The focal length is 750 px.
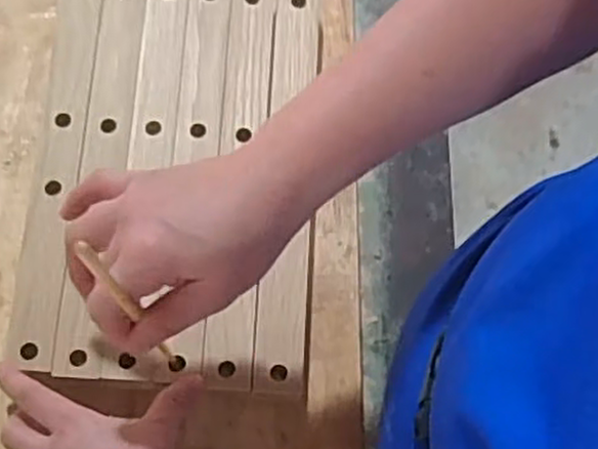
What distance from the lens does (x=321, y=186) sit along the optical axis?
14.54 inches

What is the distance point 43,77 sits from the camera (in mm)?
575

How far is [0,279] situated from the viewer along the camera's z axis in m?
0.507

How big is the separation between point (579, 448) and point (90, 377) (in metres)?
0.324

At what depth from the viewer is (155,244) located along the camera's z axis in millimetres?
347

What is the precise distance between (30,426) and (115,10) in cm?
31.9

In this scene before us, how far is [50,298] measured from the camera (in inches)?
18.60

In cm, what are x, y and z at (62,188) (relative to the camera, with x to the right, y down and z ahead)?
(-16.5, -2.4, 51.5)

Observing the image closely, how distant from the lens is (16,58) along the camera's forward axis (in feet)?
1.911

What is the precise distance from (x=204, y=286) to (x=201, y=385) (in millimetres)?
121

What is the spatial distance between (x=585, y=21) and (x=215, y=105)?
0.869 ft

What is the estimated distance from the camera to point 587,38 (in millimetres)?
375

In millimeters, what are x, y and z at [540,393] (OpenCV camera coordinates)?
(80, 58, 256)

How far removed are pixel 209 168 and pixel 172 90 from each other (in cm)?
19.4

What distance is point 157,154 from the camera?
0.534 meters

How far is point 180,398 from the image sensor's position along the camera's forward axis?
441mm

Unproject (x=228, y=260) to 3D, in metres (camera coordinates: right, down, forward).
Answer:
(-0.035, 0.018, 0.357)
